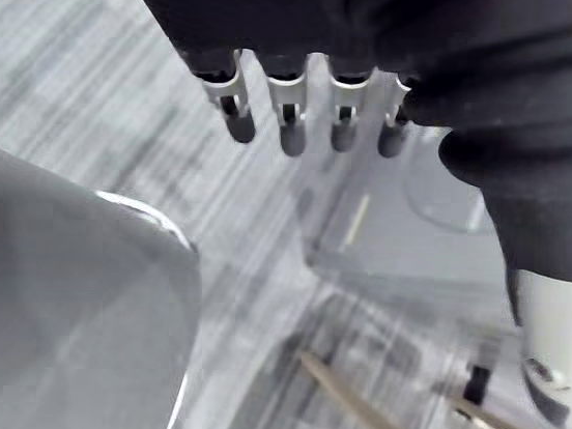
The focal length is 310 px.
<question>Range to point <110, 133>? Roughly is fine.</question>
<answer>The camera sees point <110, 133> at a depth of 588 mm.</answer>
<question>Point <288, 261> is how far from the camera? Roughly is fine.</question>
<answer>The distance between the camera and point <288, 261> comes out to 648 mm.</answer>
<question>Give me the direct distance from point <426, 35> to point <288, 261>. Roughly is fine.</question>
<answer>From point <426, 35> to point <288, 261> it is 612 mm.</answer>
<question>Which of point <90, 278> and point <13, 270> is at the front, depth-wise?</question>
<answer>In this photo, of point <90, 278> and point <13, 270>, the one closer to the camera is point <13, 270>.</answer>
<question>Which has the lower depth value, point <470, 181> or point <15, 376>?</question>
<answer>Checking point <470, 181> against point <15, 376>, the one with less depth is point <470, 181>.</answer>
